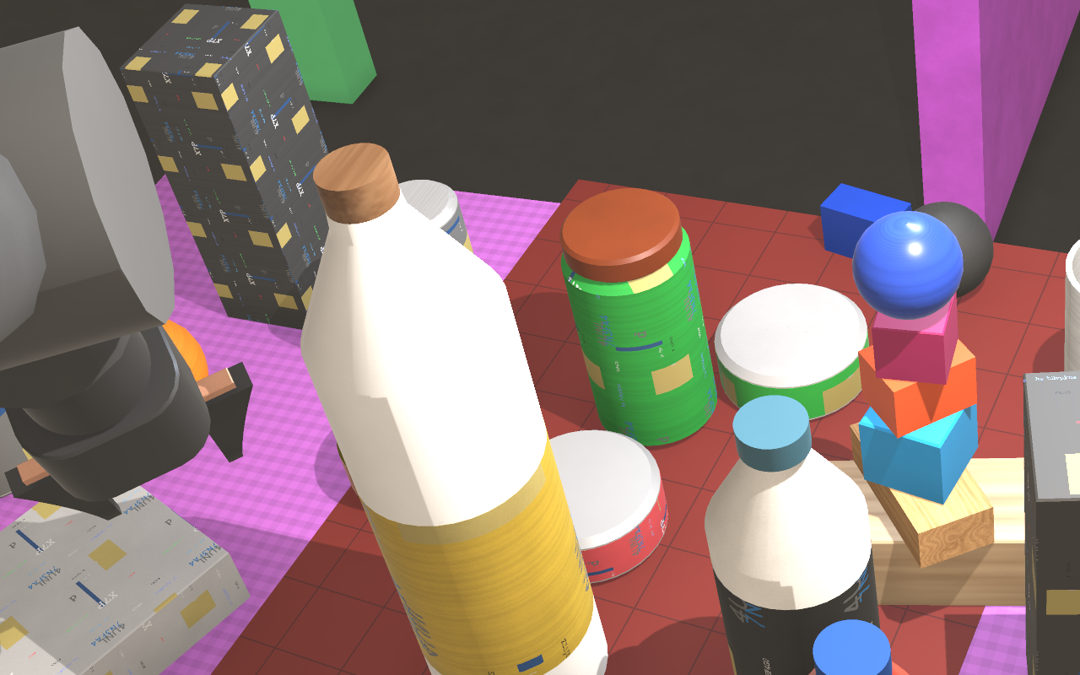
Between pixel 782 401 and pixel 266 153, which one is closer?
pixel 782 401

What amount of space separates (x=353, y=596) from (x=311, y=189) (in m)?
0.278

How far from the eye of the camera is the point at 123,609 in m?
0.848

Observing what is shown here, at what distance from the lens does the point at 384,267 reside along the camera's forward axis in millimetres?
623

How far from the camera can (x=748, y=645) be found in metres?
0.699

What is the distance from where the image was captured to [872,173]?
2.361 metres

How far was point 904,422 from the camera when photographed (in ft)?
2.368

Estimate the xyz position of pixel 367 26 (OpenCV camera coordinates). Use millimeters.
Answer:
(-316, -570, 2981)

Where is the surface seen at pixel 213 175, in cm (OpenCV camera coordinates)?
(-19.7, -9.8, 98.1)

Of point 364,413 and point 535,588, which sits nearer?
point 364,413

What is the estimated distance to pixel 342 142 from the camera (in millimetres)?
2709

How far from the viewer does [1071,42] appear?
2501 mm

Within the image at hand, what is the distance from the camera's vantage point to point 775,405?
2.133 feet

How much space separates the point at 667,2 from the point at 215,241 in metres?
1.927

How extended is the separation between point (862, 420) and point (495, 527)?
177mm

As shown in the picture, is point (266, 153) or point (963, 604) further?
point (266, 153)

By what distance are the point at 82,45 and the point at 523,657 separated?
0.356m

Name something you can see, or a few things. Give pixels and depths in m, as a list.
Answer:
- cube [916,346]: 0.694 m
- bottle [444,434]: 0.651 m
